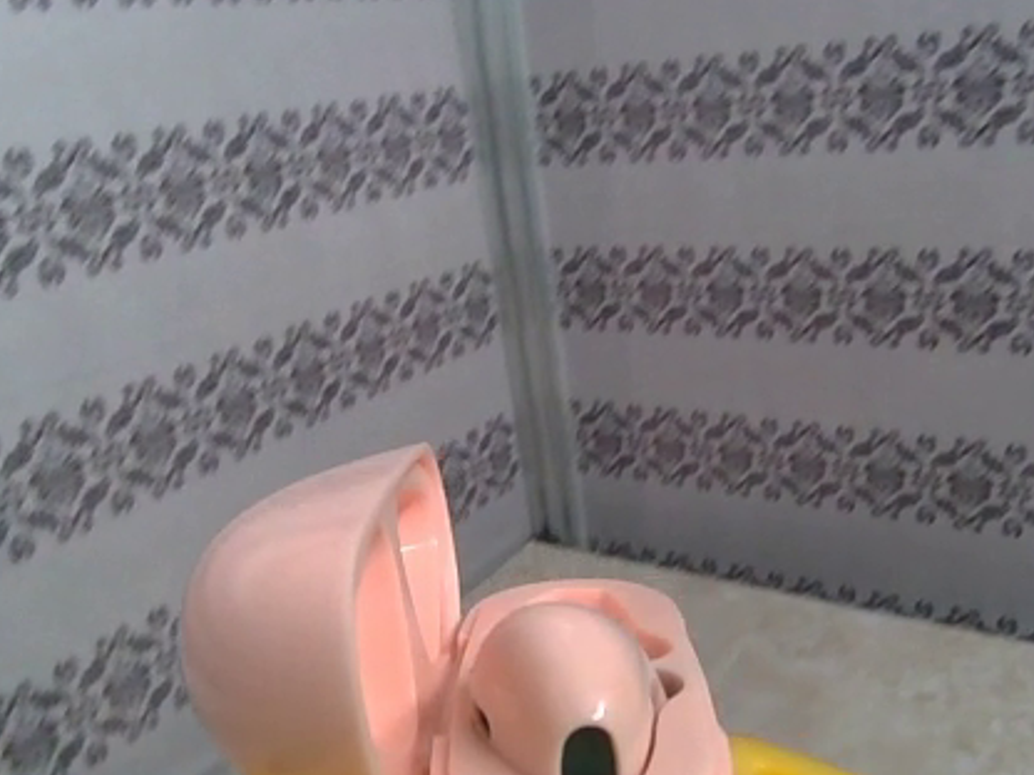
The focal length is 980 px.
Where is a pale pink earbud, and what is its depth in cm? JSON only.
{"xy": [562, 686], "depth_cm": 6.3}
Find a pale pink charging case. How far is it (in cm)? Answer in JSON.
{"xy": [331, 649], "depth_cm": 6.1}
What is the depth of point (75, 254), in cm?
52.0
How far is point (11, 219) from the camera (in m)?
0.492
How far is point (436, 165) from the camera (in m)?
0.742
